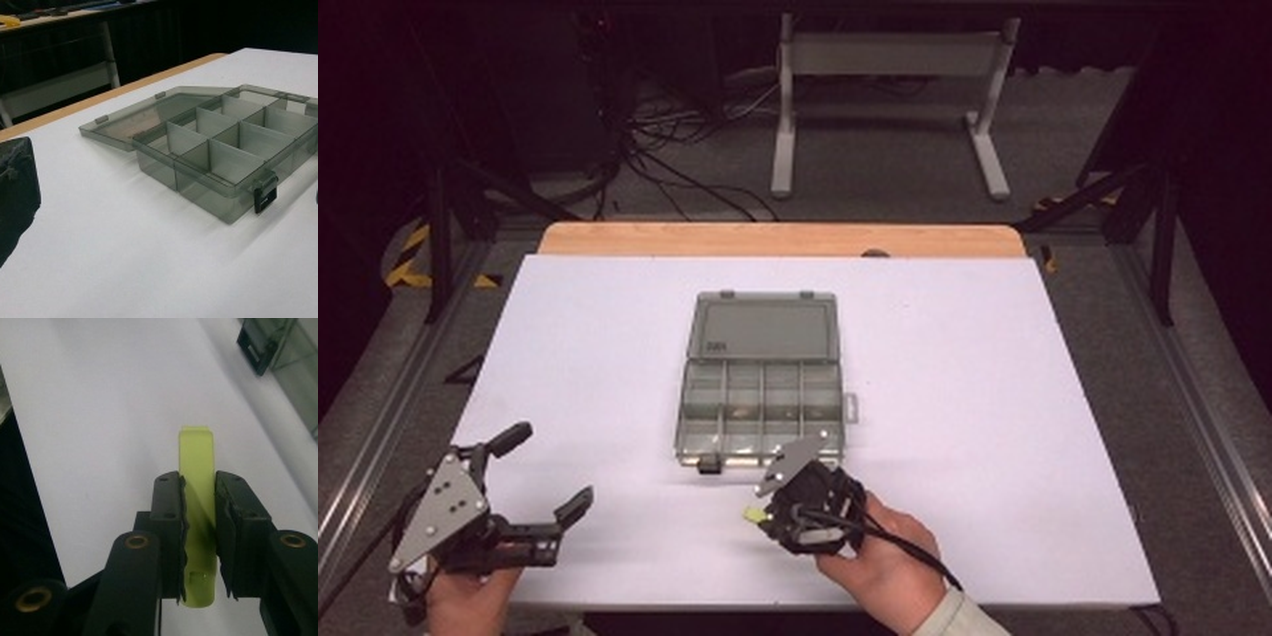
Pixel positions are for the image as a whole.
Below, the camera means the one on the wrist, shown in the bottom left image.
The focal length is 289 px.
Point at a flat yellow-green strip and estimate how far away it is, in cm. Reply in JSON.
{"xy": [196, 492], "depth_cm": 9.0}
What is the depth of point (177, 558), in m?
0.074
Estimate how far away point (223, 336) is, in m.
0.182
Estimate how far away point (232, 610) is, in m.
0.138
